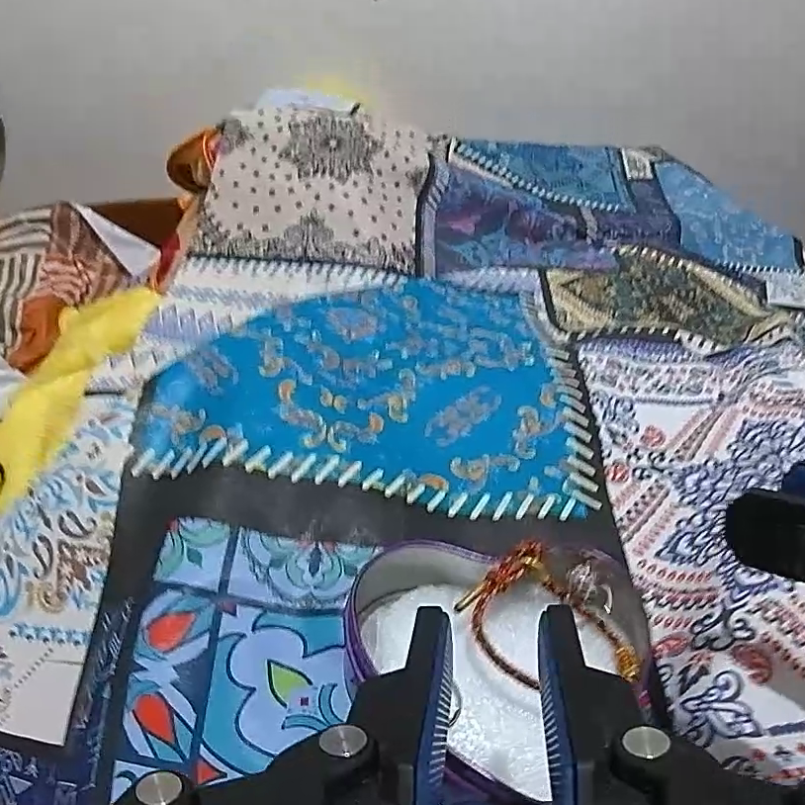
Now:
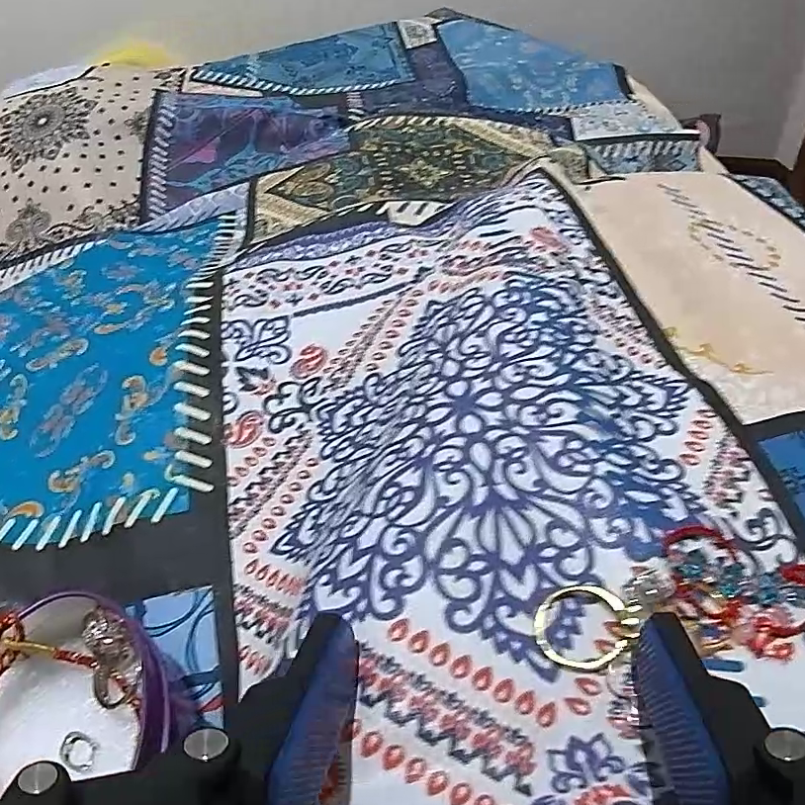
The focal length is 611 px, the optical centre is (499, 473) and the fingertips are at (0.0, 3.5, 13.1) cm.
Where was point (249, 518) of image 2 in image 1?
[633, 533]
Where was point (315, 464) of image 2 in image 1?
[677, 507]
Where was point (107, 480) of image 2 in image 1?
[514, 478]
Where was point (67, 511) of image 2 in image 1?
[474, 493]
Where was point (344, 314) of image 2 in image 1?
[671, 411]
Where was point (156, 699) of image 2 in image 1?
[638, 623]
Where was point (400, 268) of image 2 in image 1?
[706, 388]
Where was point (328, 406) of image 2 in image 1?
[677, 472]
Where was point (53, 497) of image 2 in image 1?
[457, 479]
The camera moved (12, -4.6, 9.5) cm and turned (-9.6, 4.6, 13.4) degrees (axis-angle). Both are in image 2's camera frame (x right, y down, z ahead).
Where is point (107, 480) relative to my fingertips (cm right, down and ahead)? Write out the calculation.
Same point in image 1: (514, 478)
Lens distortion: too large to triangulate
Depth by eye: about 18.6 cm
Right of the camera: about -14.0 cm
Down from the camera: about 0.2 cm
Offset = (right, down, depth) - fingertips = (-14.0, 0.2, 18.6) - (0.0, 3.5, 13.1) = (-14.0, -3.3, 5.5) cm
Would the fingertips close on that exact spot? no
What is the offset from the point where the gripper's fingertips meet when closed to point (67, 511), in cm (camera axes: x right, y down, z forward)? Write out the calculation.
Same point in image 1: (474, 493)
Lens distortion: too large to triangulate
Depth by eye: about 17.7 cm
Right of the camera: about -15.3 cm
Down from the camera: about 1.4 cm
Offset = (right, down, depth) - fingertips = (-15.3, 1.4, 17.7) - (0.0, 3.5, 13.1) = (-15.3, -2.1, 4.6) cm
Would the fingertips close on that exact spot? no
